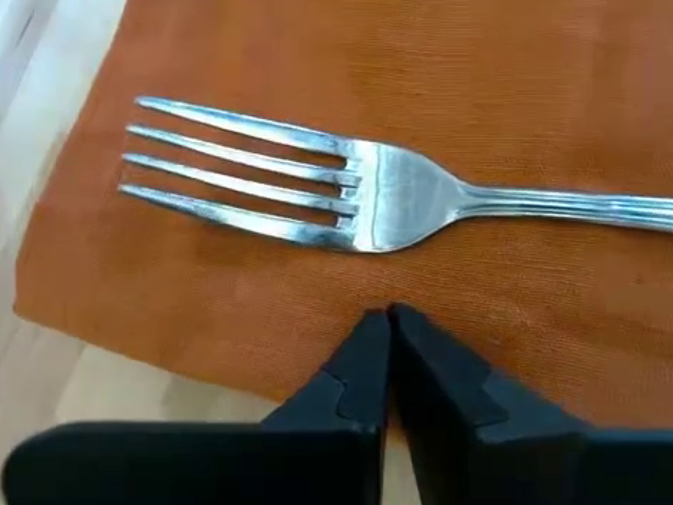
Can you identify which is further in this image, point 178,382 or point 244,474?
point 178,382

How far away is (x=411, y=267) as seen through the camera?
0.10m

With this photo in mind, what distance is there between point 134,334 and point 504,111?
10.3cm

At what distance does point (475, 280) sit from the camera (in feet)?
0.32

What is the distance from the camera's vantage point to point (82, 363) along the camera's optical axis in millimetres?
122

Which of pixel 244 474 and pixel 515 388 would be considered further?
pixel 515 388

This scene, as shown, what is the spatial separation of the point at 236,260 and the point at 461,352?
59mm

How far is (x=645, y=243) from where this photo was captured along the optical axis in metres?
0.09

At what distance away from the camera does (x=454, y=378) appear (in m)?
0.07

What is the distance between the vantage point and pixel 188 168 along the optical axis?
117 millimetres

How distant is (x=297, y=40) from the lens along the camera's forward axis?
4.61 inches

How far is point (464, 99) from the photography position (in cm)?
10.5

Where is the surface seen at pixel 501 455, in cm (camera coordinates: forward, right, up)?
(4.5, 1.6, -2.0)

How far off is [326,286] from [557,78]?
0.07m

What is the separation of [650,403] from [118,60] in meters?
0.15

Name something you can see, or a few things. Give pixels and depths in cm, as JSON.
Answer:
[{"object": "silver fork", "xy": [391, 194], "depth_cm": 10.4}]

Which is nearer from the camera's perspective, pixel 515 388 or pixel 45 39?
pixel 515 388

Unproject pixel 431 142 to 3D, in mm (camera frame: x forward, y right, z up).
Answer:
(105, 21, 25)
